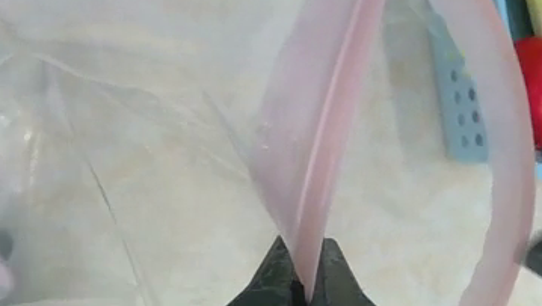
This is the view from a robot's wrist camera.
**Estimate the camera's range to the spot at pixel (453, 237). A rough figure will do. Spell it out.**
Forty-five centimetres.

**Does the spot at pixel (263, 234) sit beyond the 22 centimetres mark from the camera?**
Yes.

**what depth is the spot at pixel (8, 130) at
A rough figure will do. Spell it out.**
Thirty-six centimetres.

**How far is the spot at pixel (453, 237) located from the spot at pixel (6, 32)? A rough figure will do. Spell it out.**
Thirty-one centimetres.

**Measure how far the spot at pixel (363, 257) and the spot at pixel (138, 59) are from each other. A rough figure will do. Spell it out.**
Nineteen centimetres.

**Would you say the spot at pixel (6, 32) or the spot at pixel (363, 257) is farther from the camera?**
The spot at pixel (363, 257).

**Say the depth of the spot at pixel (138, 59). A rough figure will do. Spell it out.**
Thirty-eight centimetres.

